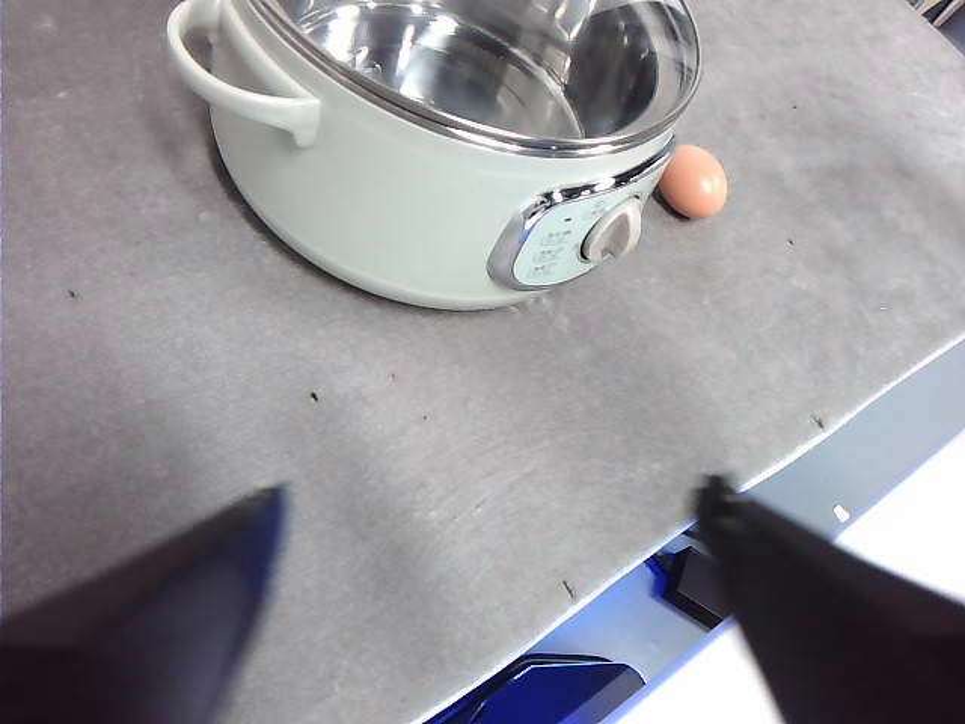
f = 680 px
(1) What is the 3D position of the knob relative to the camera, given as x, y, z in millimeters with axes x right, y down, z forward?
Solution: (61, -65, 347)
(2) vector from the fingertips to the egg, camera axes (x right, y down, z forward), in millimeters?
Solution: (144, -157, 355)
(3) If the gripper had to move its fingertip point to the lid, what x, y, z displacement in millimeters along the camera axes (x right, y down, z forward) would that be?
Solution: (23, -218, 324)
